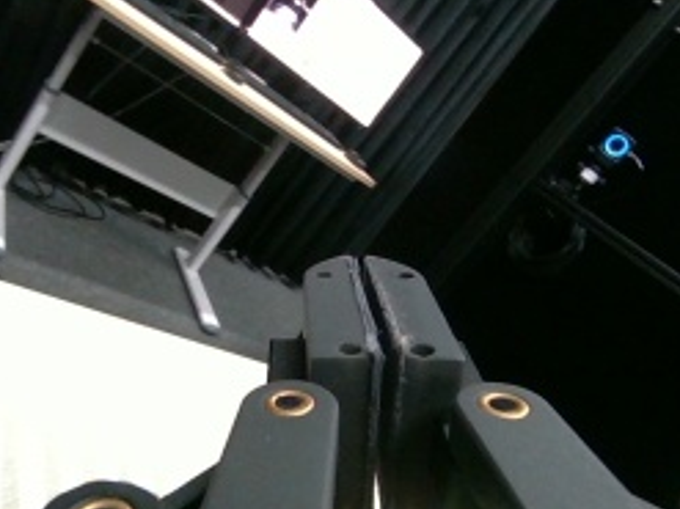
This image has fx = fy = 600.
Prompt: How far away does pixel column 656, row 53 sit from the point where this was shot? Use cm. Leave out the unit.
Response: 165.8

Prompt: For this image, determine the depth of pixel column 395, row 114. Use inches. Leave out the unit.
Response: 104.7

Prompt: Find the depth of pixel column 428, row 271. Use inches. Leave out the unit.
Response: 72.2

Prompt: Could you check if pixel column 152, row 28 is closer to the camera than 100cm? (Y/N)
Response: N

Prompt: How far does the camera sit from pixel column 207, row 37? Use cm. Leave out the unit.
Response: 192.6

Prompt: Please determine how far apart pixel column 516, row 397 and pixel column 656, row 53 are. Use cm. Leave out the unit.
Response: 187.1

